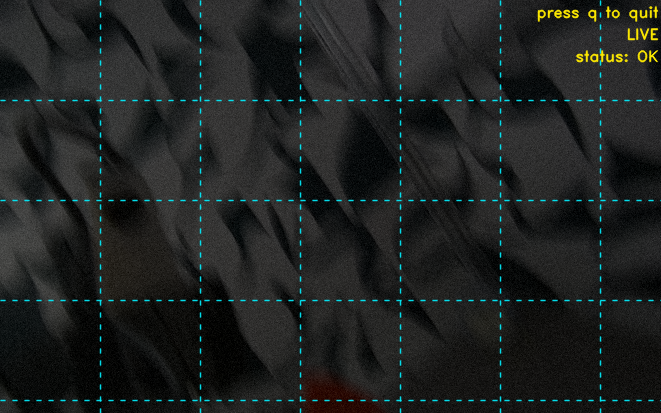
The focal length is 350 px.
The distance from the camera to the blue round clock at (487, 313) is 22.1 inches.
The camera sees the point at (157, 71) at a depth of 25.4 inches.
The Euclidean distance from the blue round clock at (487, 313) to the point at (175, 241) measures 22.2 inches.
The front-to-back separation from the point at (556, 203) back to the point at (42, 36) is 3.7 inches.
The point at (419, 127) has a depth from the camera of 26.5 inches.
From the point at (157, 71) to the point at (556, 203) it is 26.9 inches.
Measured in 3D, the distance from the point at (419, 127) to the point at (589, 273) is 13.6 inches.
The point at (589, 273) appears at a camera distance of 20.8 inches.
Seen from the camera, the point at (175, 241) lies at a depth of 25.1 inches.
